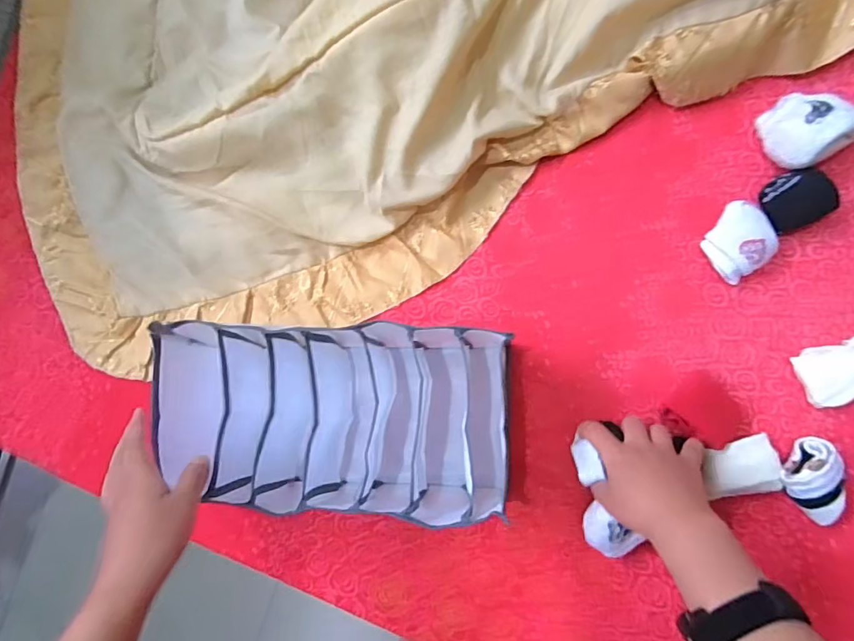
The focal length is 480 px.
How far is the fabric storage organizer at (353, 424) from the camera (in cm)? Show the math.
Opposite edges: (153, 420), (508, 427)
Actual size ≈ 38.0 cm
Size in pixels = √((508 − 153)² + (427 − 420)²) = 355 px
Depth = focal length × actual size / size in pixels = 480 × 38.0 / 355 = 51.4 cm
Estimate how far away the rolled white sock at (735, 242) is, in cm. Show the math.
Opposite edges: (710, 265), (767, 217)
Actual size ≈ 7.8 cm
Size in pixels = √((767 − 710)² + (265 − 217)²) = 75 px
Depth = focal length × actual size / size in pixels = 480 × 7.8 / 75 = 49.9 cm
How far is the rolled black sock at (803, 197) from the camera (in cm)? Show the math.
Opposite edges: (767, 219), (830, 178)
Actual size ≈ 7.8 cm
Size in pixels = √((830 − 767)² + (219 − 178)²) = 75 px
Depth = focal length × actual size / size in pixels = 480 × 7.8 / 75 = 49.9 cm
